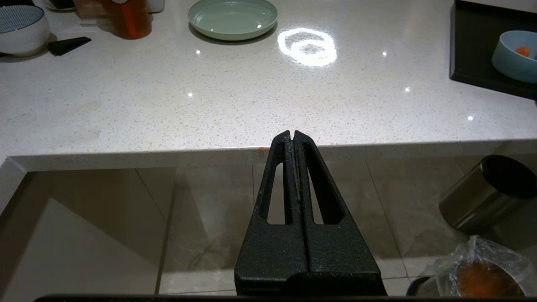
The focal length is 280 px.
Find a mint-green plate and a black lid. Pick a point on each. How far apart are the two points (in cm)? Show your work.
Mint-green plate: pixel (233, 18), depth ≈ 63.4 cm
Black lid: pixel (510, 176), depth ≈ 107.4 cm
Offset across the image ≈ 111.0 cm
Depth offset = 107.4 - 63.4 = 44.0 cm
Distance = √(offset across the image² + depth offset²) = √(111.0² + 44.0²) = 119.4 cm
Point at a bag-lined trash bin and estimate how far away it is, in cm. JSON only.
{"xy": [482, 277], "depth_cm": 85.5}
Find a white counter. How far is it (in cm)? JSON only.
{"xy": [209, 105], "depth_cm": 44.7}
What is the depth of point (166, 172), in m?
1.133
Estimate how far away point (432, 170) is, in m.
1.467
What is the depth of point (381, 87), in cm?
49.3
